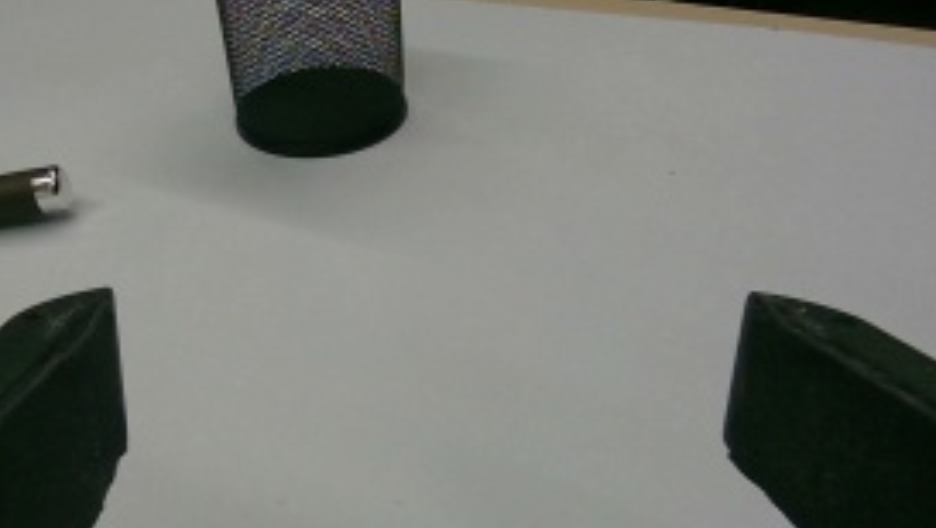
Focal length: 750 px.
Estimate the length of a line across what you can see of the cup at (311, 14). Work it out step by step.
True size ≈ 7.5 cm
Edges: (222, 16), (400, 13)
Size in pixels = sqrt((400 - 222)^2 + (16 - 13)^2) = 178 px
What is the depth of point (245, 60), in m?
0.317
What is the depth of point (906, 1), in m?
0.953
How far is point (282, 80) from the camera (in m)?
0.313
